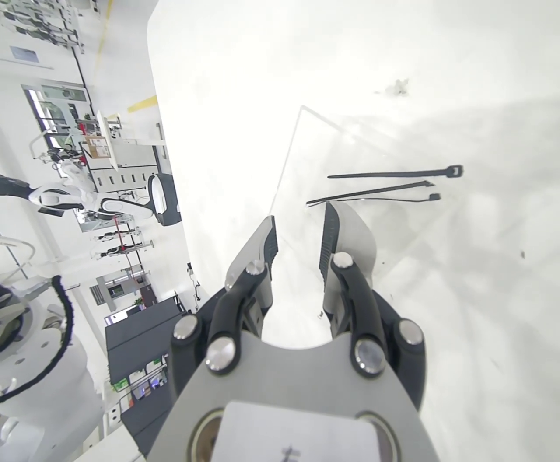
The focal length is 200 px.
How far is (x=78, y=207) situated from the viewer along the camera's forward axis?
2029mm

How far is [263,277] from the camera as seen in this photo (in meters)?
0.083

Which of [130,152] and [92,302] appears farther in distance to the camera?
[92,302]

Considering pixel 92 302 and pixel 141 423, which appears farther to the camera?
pixel 92 302

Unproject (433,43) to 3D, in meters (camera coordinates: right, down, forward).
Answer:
(0.069, -0.087, 0.099)

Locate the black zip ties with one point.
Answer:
[454,170]

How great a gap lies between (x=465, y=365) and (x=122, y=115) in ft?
17.622

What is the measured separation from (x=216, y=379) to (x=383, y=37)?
0.579ft

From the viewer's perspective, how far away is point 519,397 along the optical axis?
0.341ft

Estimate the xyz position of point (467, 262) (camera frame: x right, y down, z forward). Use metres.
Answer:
(0.095, 0.026, 0.108)

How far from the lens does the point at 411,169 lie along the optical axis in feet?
0.385

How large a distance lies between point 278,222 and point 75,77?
22.094 feet

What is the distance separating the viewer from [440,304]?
122mm

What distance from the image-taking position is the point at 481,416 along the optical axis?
119 millimetres

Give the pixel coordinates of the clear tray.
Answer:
(286, 173)

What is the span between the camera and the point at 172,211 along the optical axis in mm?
2523

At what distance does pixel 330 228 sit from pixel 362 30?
12.4cm

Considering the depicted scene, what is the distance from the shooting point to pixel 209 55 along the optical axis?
0.247 meters

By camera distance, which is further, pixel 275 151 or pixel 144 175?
pixel 144 175
